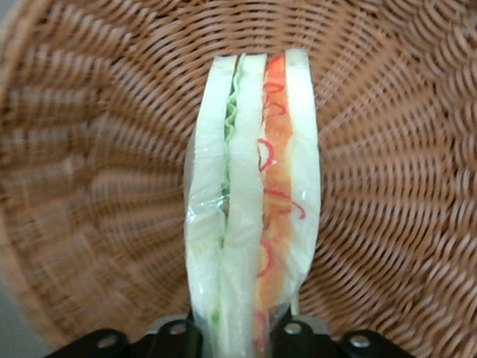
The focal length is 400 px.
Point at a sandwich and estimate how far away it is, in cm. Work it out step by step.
Pixel: (254, 198)
Opposite edges: (184, 230), (318, 230)
Span in the image = 318 - 184 = 134 px
True span: about 4.9 cm
Distance = focal length * true span / span in the image = 400 * 4.9 / 134 = 14.6 cm
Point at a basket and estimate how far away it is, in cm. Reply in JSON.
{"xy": [437, 126], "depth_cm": 22.5}
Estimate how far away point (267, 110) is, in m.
0.163
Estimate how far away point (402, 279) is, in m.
0.242
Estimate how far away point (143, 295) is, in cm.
25.2
